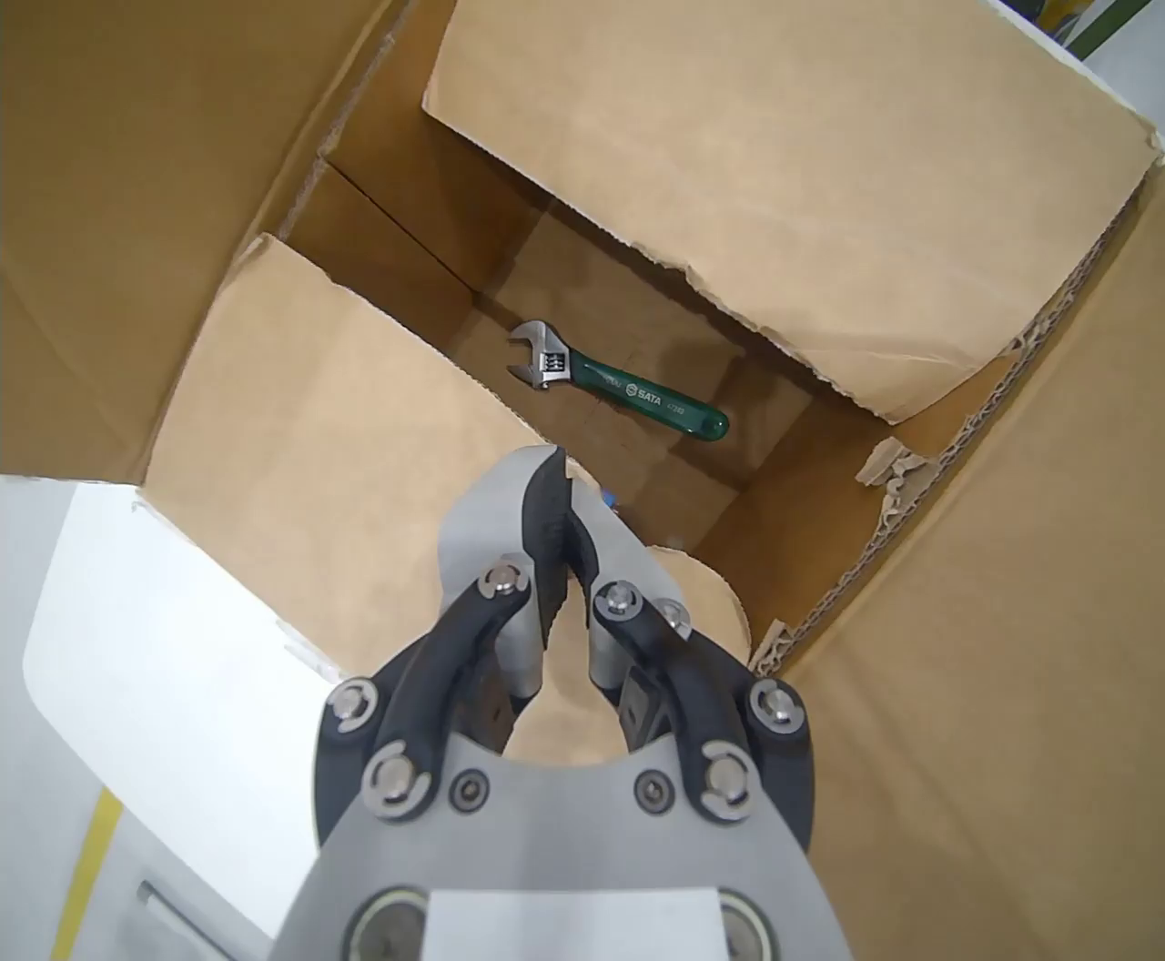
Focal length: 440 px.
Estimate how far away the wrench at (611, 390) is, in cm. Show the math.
True size: about 15.4 cm
Edge pixels: (509, 338), (709, 441)
Apparent size = sqrt((709 - 509)^2 + (441 - 338)^2) = 225 px
Depth = focal length * true size / apparent size = 440 * 15.4 / 225 = 30.1 cm
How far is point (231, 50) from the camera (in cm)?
11.1
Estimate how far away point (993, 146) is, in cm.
11.5
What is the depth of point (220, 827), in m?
0.393
